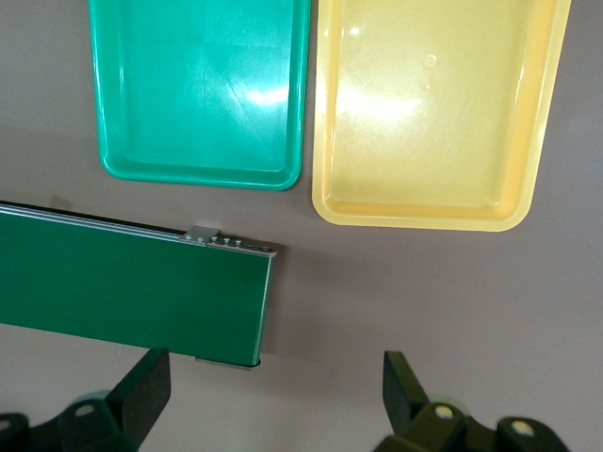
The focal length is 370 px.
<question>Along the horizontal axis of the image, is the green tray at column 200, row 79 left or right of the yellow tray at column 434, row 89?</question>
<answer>left</answer>
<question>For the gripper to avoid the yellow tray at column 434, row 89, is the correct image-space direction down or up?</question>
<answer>down</answer>
